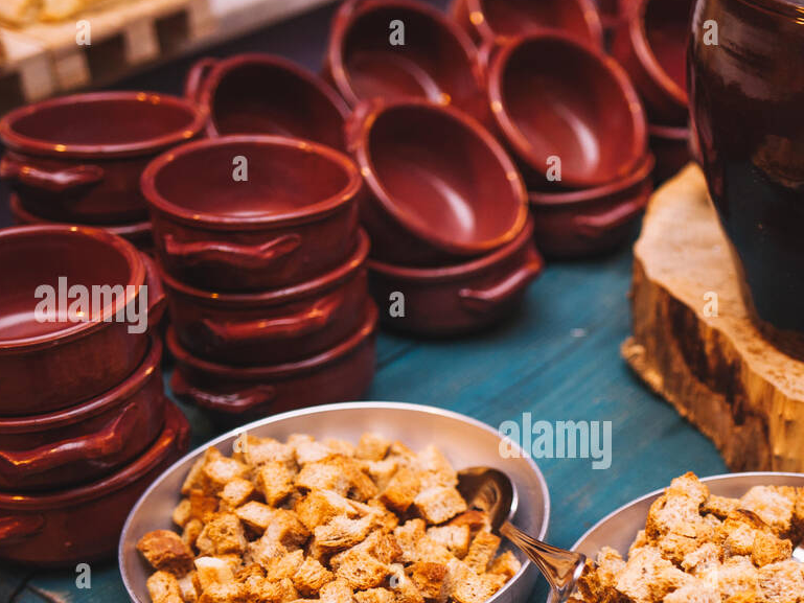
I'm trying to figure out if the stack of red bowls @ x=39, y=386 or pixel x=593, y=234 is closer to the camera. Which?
The stack of red bowls @ x=39, y=386
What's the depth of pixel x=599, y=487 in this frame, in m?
0.868 meters
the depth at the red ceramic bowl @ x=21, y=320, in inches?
32.0 inches
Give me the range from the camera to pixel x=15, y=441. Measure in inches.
29.4 inches
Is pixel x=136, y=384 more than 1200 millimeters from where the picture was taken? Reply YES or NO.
NO
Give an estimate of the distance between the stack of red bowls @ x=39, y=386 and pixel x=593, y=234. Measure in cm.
42.5 centimeters
